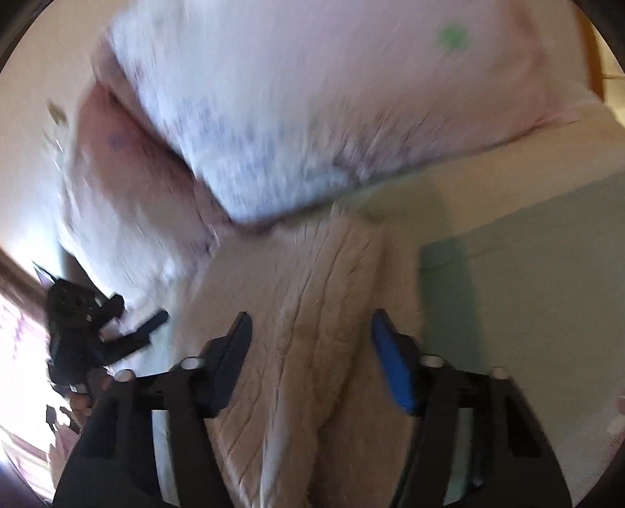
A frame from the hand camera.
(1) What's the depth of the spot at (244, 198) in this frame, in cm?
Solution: 26.4
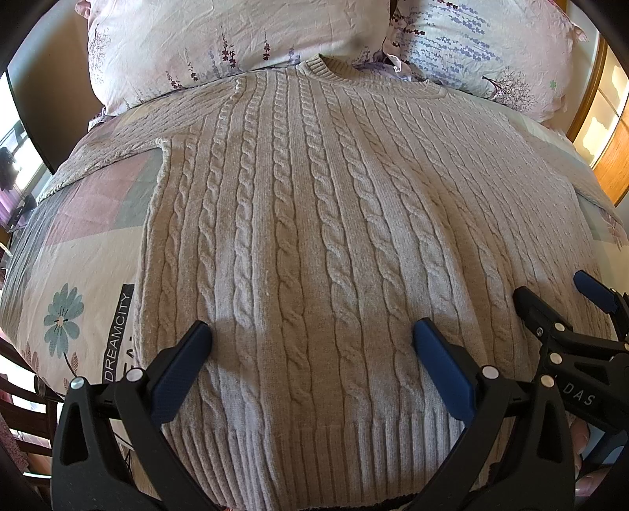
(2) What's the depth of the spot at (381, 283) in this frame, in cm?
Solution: 12.7
